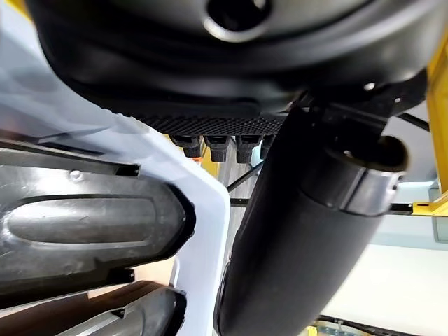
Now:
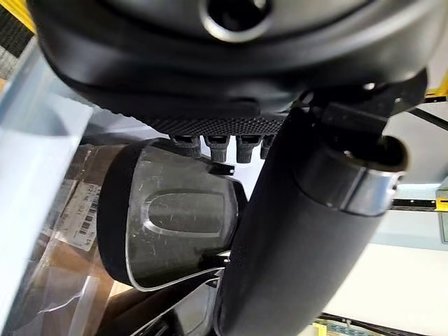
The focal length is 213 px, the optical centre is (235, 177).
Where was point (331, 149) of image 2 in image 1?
on the gripper
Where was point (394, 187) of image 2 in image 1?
on the gripper
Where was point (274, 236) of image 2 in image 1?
on the gripper
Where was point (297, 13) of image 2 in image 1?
on the gripper
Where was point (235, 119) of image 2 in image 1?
on the gripper
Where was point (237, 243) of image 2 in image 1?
on the gripper
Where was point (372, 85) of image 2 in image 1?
on the gripper
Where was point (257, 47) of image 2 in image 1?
on the gripper
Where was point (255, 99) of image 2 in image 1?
on the gripper
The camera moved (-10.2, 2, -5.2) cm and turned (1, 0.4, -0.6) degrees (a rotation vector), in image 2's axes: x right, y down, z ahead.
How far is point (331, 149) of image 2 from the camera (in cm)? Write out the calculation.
Match in image 1: it moves with the camera, so can't triangulate
Depth by eye: about 5.3 cm
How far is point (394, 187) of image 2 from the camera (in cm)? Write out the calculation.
Match in image 1: it moves with the camera, so can't triangulate
Depth by eye: about 5.5 cm
